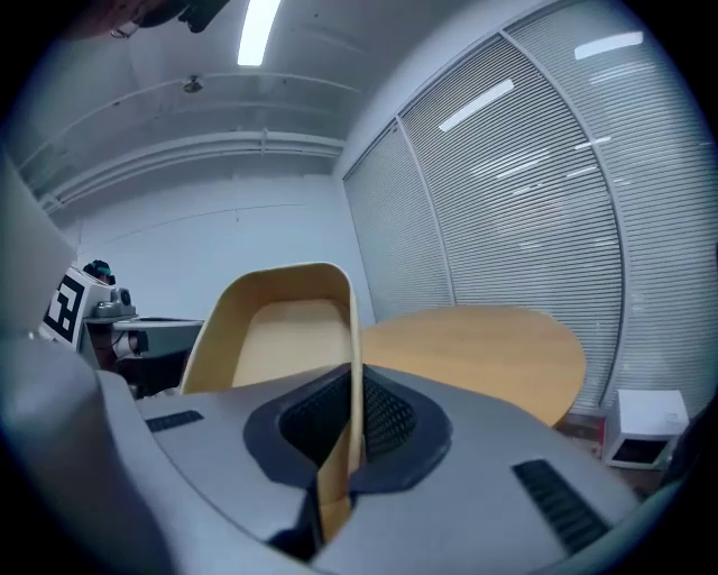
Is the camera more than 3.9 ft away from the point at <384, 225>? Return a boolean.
True

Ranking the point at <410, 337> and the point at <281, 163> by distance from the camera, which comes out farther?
The point at <281, 163>.

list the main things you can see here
gripper, tan container, round table, blinds, ceiling light, black and white marker, white box-like item

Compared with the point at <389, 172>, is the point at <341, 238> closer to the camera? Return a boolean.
False

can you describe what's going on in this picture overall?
a gripper is holding the edge of an open container inside a room with white walls and a pale ceiling. behind it there's a rounded table next to large panels with horizontal blinds. some equipment with a black and white marker sits off to the left, and a white boxy item is on the right.

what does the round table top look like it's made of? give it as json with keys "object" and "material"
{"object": "round table top", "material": "wood or wood-look laminate"}

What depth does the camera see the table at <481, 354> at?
About 1.5 ft.

